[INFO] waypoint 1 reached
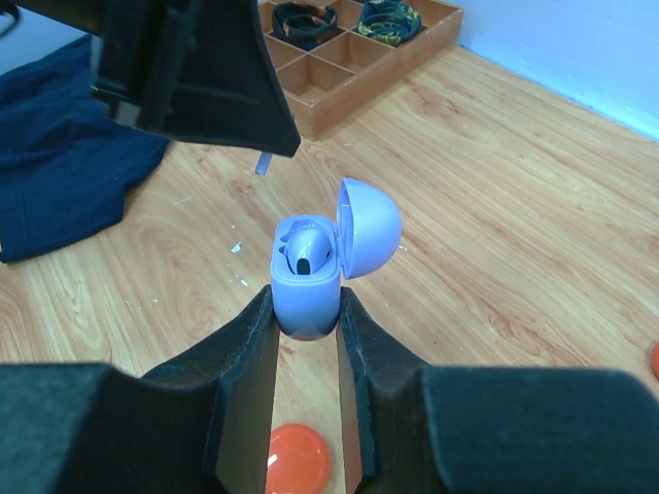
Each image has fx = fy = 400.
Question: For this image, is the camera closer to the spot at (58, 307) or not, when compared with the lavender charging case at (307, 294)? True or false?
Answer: False.

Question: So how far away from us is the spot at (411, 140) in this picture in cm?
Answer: 48.6

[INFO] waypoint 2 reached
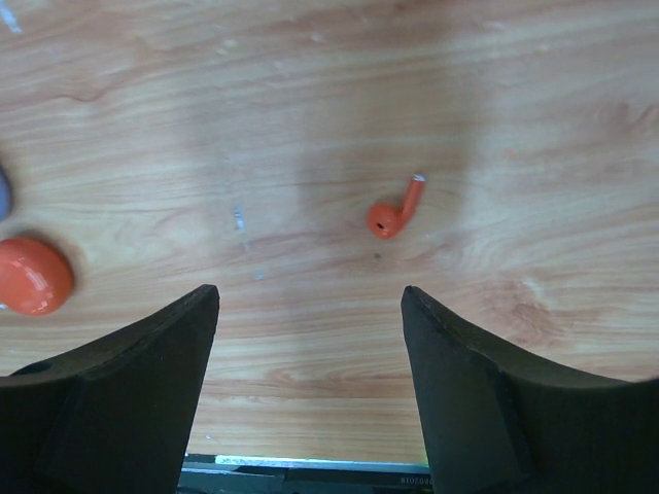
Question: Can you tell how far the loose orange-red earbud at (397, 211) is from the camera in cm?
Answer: 17.9

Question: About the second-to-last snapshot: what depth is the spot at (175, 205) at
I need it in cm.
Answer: 42.6

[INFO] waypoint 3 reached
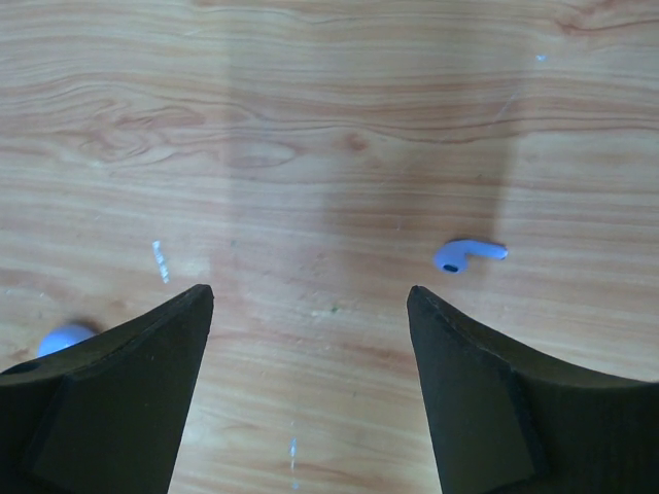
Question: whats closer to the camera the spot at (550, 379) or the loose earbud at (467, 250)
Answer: spot at (550, 379)

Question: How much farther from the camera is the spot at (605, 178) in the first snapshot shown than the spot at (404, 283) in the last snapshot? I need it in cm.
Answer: 23.5

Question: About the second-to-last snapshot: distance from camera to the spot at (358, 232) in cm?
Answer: 19.4

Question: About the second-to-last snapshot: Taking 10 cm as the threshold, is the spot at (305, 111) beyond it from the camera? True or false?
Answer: True.

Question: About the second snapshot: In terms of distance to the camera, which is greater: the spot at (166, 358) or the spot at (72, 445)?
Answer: spot at (166, 358)

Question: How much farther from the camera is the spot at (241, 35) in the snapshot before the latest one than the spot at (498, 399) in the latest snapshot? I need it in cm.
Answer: 9.1

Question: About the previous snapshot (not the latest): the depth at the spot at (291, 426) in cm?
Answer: 26.3

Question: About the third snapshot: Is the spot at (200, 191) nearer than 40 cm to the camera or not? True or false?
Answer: True.

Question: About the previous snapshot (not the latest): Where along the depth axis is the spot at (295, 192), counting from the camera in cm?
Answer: 19.1

